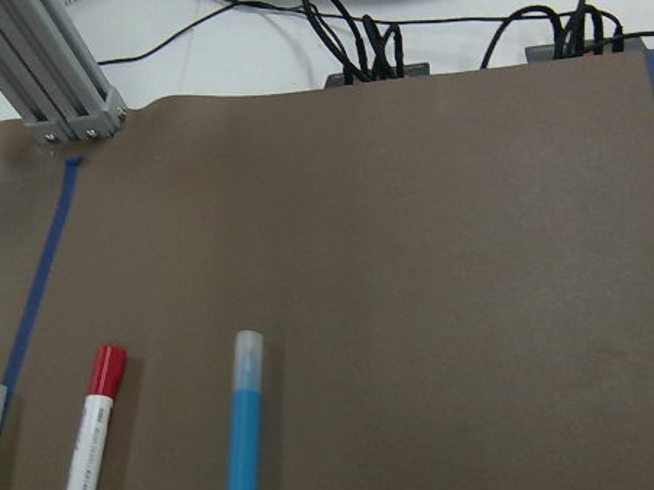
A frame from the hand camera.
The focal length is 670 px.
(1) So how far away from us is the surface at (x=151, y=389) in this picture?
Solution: Maybe 0.371 metres.
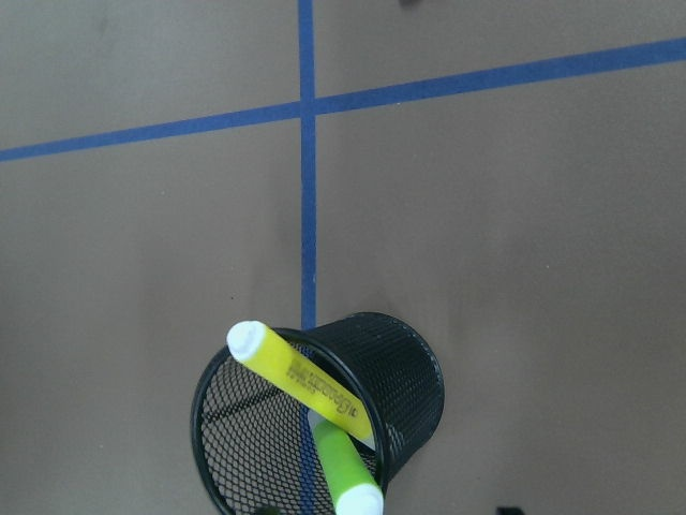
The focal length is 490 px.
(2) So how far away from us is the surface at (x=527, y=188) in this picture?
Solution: Maybe 0.244 metres.
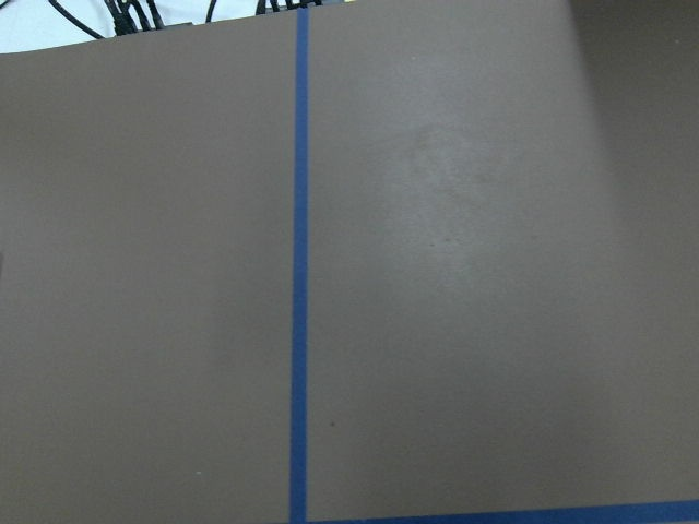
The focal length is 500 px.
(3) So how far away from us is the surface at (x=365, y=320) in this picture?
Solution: Maybe 0.323 metres.
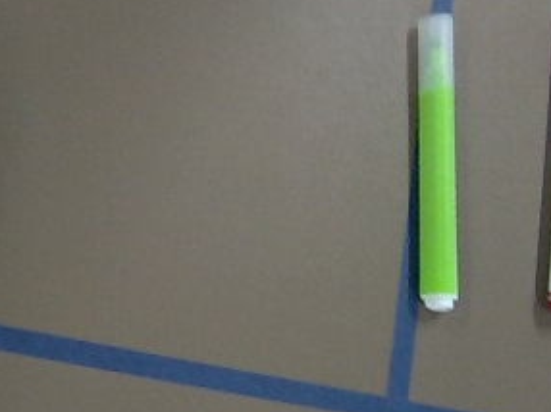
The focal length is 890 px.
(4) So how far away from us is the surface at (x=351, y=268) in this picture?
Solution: Maybe 0.386 metres.
